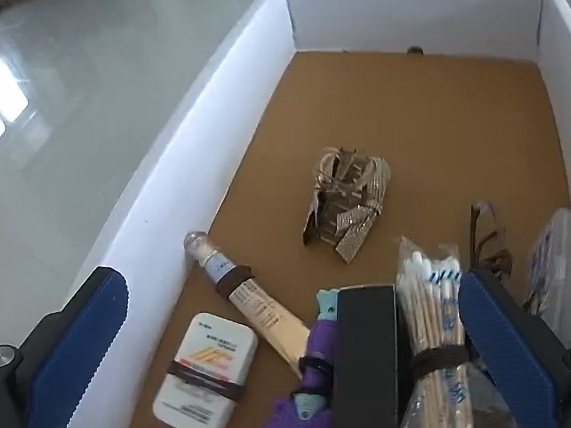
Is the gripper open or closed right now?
The gripper is open, with its two blue-padded fingers spread wide apart.
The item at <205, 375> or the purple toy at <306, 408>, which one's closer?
purple toy
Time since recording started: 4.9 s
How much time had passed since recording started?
4.9 seconds had passed since recording started.
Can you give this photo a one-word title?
Drawer
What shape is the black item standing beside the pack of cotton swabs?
Rectangular box shape
